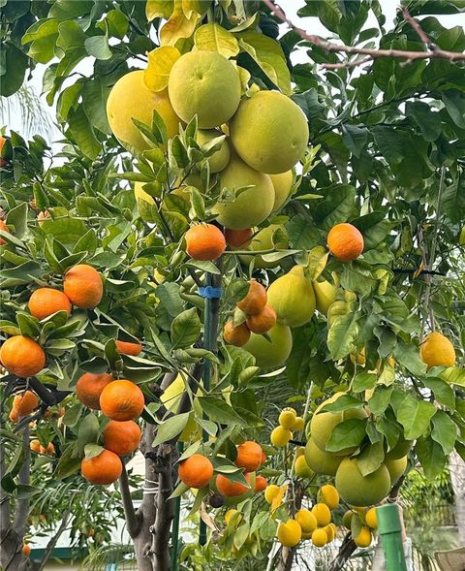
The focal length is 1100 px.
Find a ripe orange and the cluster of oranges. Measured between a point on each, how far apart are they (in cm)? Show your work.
Ripe orange: pixel (122, 400), depth ~ 169.2 cm
Cluster of oranges: pixel (117, 426), depth ~ 185.7 cm
Difference across the image ~ 6.5 cm
Depth difference = 185.7 - 169.2 = 16.5 cm
Distance = sqrt(difference across the image**2 + depth difference**2) = sqrt(6.5**2 + 16.5**2) = 17.7 cm
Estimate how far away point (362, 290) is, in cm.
212.1
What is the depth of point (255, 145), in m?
1.855
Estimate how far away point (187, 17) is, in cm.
187.5
